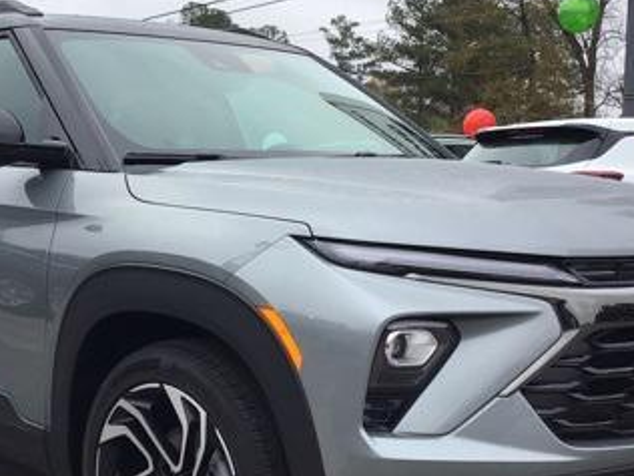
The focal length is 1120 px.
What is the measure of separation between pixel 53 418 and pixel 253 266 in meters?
0.92

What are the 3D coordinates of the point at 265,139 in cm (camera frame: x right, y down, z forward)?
(-16, -31, 358)

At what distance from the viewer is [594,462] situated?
2447 mm

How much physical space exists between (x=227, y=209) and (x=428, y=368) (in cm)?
66

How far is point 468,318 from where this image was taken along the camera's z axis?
2406 millimetres

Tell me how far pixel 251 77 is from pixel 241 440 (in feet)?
5.52

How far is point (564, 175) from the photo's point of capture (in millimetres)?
3250

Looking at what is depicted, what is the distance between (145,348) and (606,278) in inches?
45.5

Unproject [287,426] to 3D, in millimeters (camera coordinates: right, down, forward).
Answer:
(-64, 421, 2484)

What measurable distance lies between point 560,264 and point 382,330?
0.43m

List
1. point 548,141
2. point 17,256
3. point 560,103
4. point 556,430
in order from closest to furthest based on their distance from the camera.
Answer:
point 556,430, point 17,256, point 548,141, point 560,103

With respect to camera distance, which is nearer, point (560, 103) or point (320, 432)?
point (320, 432)

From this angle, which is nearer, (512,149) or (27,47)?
(27,47)

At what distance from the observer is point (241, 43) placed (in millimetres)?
4194

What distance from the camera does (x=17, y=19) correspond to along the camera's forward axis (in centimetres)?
363

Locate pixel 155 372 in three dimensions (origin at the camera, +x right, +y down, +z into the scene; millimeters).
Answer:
(-408, 340, 2794)

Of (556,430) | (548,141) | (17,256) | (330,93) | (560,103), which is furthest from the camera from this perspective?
(560,103)

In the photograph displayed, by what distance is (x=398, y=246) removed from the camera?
2480 mm

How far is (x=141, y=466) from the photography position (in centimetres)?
290

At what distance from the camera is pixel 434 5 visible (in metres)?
51.0

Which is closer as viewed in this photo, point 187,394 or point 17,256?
point 187,394

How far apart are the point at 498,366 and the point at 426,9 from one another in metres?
50.1

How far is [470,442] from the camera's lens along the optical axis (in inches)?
93.2
